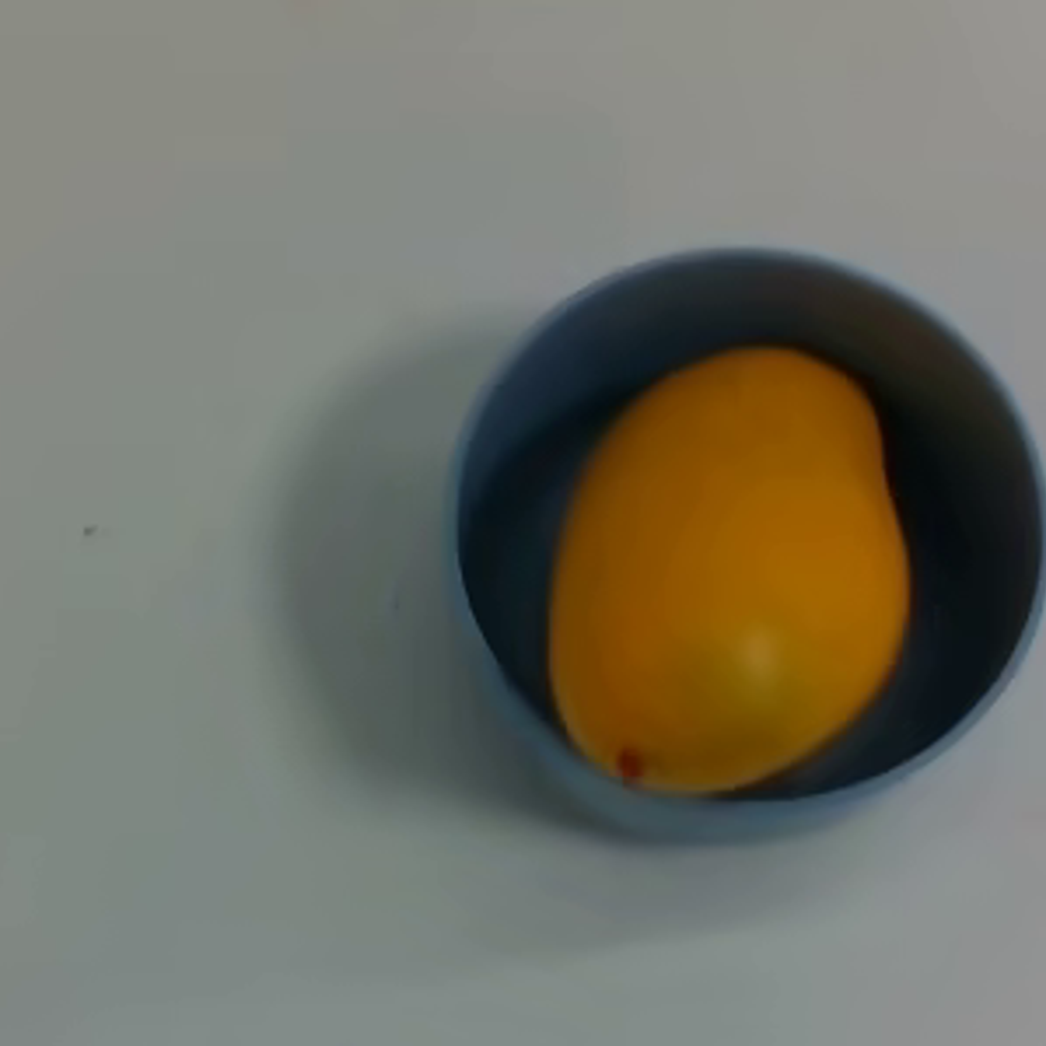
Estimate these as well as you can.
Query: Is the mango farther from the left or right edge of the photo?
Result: left
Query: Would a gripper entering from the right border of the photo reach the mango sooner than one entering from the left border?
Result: yes
